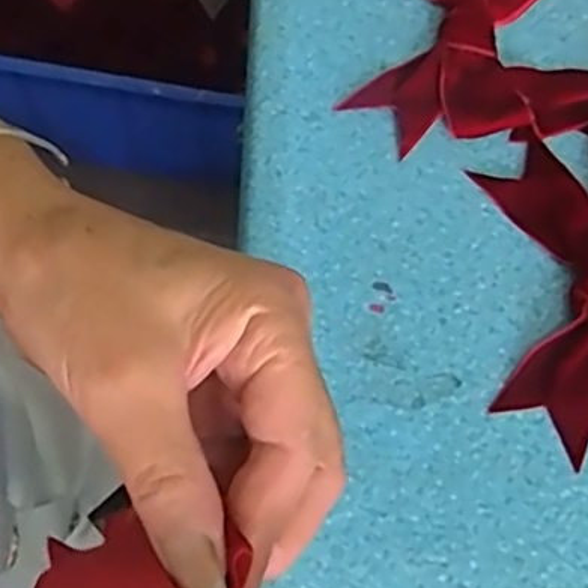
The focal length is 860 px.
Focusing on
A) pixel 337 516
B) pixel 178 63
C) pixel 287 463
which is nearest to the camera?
pixel 287 463

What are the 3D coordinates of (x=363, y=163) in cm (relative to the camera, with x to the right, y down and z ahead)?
(3.4, -6.4, 41.7)

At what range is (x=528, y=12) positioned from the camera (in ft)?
1.503

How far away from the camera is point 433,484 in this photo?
368 mm

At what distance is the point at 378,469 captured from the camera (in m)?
0.368

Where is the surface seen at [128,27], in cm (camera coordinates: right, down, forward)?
(-24.5, -39.4, 123.0)

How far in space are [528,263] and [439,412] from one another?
3.32 inches

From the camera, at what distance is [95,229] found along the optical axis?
240 millimetres

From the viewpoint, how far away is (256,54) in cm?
43.1

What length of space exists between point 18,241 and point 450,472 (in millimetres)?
213

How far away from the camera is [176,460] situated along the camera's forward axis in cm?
22.5

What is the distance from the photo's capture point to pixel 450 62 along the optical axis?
43.2 centimetres

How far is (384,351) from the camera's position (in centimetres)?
38.5

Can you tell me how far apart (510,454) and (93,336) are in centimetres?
21.4

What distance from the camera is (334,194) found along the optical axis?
409 millimetres

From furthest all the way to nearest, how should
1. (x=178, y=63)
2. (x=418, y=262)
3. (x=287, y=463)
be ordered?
(x=178, y=63) → (x=418, y=262) → (x=287, y=463)

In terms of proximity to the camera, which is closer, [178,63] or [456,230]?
[456,230]

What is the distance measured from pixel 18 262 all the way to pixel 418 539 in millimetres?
207

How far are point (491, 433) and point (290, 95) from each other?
7.30 inches

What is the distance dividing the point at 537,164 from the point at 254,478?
253 millimetres

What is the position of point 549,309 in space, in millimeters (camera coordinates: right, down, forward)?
(116, 6, 399)

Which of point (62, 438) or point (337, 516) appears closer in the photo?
point (337, 516)

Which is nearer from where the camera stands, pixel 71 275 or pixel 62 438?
pixel 71 275
